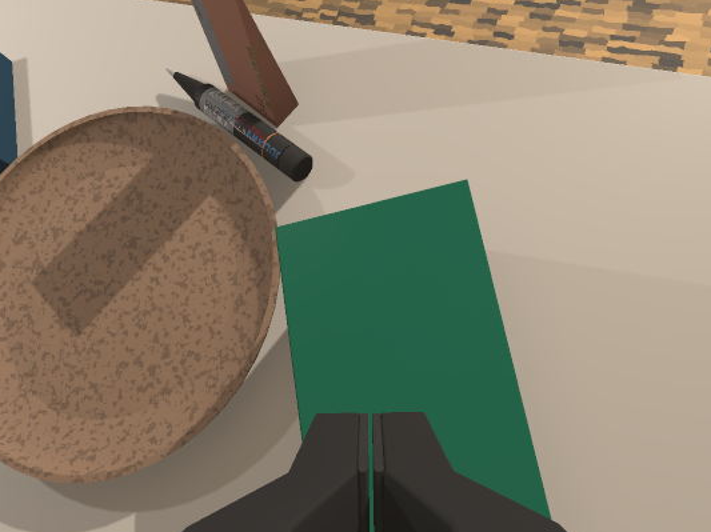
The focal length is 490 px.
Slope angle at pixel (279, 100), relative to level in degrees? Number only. 90
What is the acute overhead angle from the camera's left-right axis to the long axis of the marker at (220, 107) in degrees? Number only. 41
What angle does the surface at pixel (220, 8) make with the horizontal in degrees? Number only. 78
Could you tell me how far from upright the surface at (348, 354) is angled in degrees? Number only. 90
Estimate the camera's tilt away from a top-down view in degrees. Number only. 22
